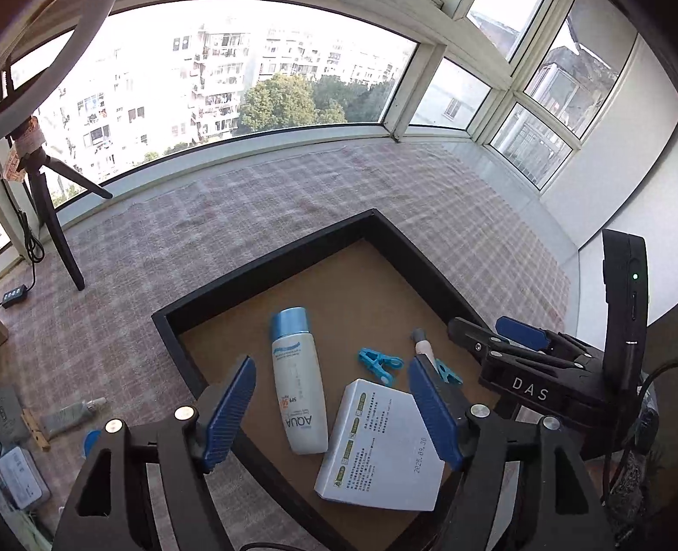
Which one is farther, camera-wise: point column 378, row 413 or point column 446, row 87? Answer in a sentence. I think point column 446, row 87.
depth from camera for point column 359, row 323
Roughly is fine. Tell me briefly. Close to 315 millimetres.
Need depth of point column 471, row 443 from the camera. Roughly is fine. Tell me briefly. Around 61 millimetres.
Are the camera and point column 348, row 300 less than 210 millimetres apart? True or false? False.
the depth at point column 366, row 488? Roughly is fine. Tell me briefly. Depth: 176 millimetres.
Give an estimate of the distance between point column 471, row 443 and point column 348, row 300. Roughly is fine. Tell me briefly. Around 270 millimetres.
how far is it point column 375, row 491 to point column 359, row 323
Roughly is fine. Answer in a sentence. I'd say 192 millimetres.
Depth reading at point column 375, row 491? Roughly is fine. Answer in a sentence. It's about 176 millimetres away.
